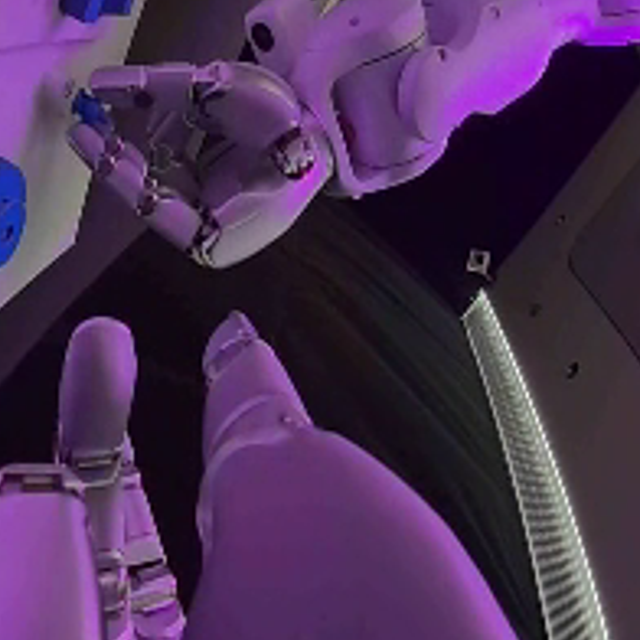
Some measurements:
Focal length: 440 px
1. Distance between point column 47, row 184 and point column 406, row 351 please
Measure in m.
1.848 m.
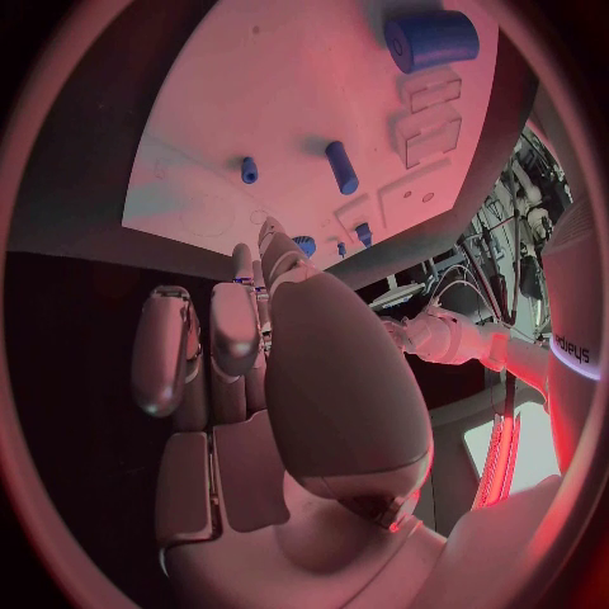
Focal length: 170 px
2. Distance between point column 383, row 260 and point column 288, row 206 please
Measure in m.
0.395 m.
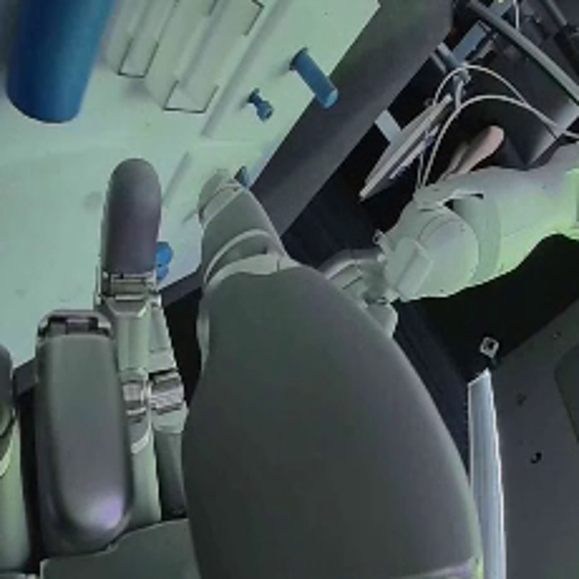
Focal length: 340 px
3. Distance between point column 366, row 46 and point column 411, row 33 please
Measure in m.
0.150 m.
